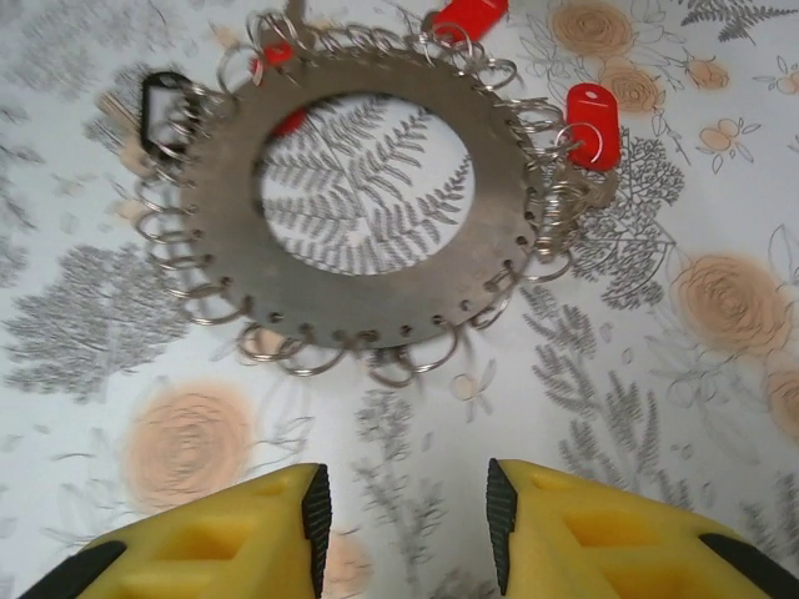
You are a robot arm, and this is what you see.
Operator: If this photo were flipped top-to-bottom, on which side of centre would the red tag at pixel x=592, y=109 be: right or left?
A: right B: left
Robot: A
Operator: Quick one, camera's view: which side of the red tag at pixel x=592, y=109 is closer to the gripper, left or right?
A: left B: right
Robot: A
